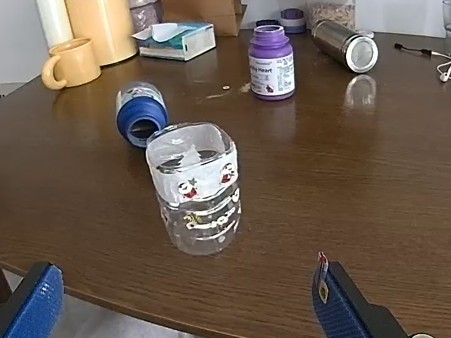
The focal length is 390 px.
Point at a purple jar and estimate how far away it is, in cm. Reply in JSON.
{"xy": [273, 67], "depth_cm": 51.6}
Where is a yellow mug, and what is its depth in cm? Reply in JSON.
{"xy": [71, 59], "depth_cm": 71.8}
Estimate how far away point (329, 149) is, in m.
0.42
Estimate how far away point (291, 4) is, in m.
0.86
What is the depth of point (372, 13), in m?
0.78
